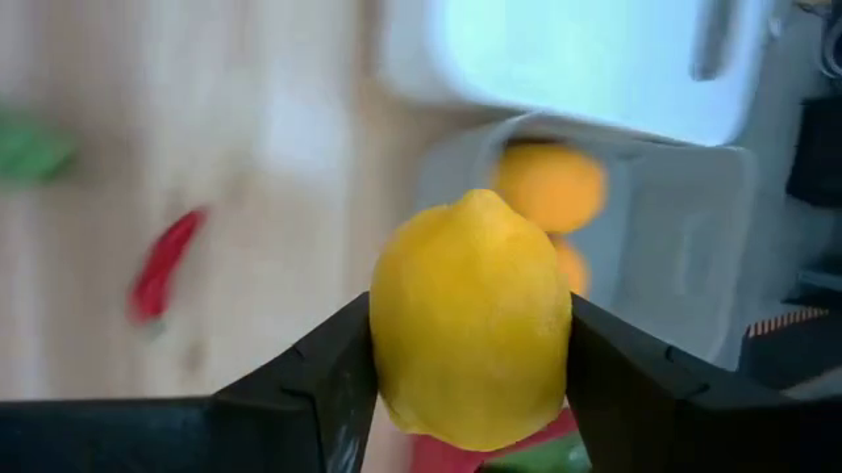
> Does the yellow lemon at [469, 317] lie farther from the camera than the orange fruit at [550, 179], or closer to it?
closer
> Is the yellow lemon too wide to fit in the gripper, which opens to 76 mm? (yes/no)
No.
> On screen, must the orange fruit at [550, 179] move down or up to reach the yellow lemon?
down
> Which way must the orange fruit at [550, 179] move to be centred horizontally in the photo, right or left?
left
